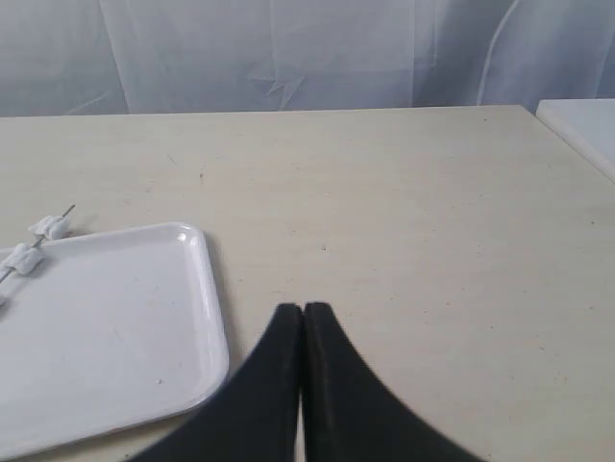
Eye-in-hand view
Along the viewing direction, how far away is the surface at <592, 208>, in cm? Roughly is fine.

roughly 46 cm

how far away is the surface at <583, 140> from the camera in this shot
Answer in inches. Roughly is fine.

roughly 22 in

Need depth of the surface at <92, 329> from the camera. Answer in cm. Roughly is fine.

roughly 34 cm

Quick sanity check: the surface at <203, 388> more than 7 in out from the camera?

yep

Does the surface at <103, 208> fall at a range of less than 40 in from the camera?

yep

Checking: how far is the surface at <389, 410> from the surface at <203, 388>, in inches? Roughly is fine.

roughly 10 in

